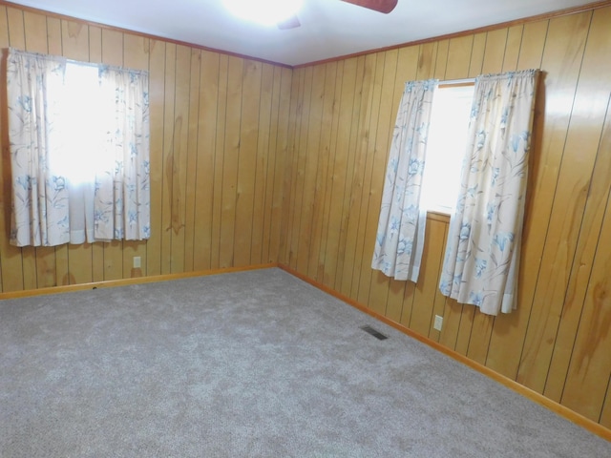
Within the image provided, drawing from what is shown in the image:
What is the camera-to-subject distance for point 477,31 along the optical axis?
265 centimetres

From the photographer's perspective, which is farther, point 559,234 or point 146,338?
point 146,338

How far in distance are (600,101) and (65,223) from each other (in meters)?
3.82

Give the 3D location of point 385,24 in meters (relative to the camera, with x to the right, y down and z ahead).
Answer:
(0.55, -1.41, 2.72)

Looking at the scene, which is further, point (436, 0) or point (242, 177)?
point (242, 177)

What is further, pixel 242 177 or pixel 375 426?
pixel 242 177

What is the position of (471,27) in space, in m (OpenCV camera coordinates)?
(1.10, -1.35, 2.64)

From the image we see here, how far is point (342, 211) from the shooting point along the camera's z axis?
12.6 feet

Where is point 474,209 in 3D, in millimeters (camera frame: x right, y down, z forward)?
(1111, -128, 2596)

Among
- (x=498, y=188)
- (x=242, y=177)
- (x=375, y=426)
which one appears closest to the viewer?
(x=375, y=426)

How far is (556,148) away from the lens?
230 cm

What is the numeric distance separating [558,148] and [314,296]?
237 cm

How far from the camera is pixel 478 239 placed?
8.52 feet

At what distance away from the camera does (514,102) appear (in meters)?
2.39

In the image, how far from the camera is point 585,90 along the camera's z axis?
2.17 meters

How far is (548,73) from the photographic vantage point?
2312 mm

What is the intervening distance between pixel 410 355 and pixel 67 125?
3.22m

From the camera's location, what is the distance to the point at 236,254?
4.42 m

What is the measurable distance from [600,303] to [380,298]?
5.31 ft

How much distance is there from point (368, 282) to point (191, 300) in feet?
5.20

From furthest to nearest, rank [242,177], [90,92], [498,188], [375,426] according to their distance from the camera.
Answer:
1. [242,177]
2. [90,92]
3. [498,188]
4. [375,426]

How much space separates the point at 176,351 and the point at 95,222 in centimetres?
155

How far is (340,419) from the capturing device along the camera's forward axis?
6.89 feet
